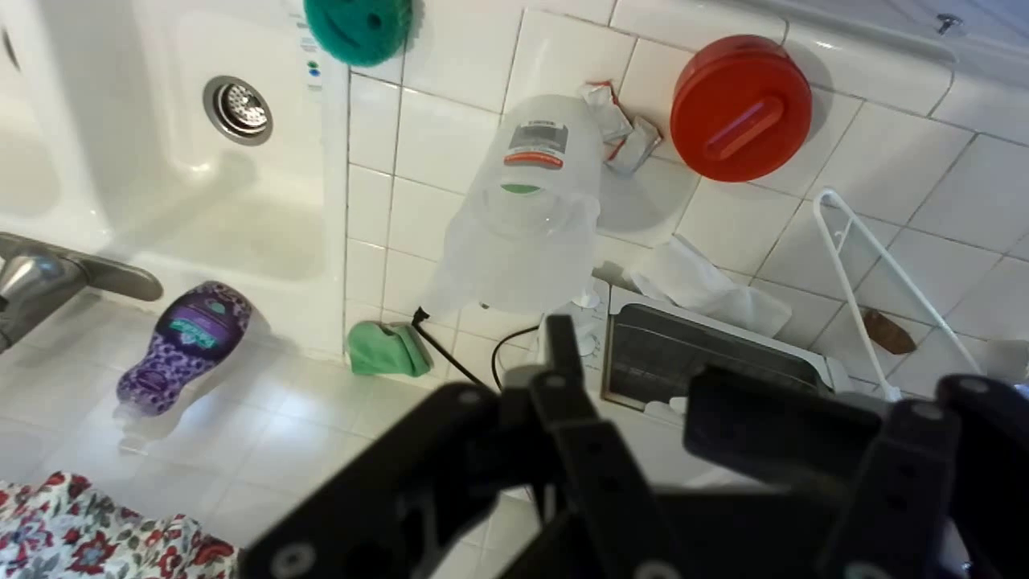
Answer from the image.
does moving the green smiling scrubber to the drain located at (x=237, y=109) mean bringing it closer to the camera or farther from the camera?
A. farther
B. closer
A
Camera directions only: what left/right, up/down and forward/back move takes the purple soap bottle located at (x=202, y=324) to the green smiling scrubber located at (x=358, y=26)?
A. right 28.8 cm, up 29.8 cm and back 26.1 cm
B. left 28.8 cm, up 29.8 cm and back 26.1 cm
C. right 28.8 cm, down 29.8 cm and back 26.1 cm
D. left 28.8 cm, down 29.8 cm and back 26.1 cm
A
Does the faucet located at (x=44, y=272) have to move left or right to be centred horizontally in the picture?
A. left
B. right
B
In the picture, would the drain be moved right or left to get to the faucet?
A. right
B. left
B
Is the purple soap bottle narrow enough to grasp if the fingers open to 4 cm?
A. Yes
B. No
B
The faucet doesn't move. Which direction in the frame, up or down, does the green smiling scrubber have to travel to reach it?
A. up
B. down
B
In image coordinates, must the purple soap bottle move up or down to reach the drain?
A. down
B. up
B
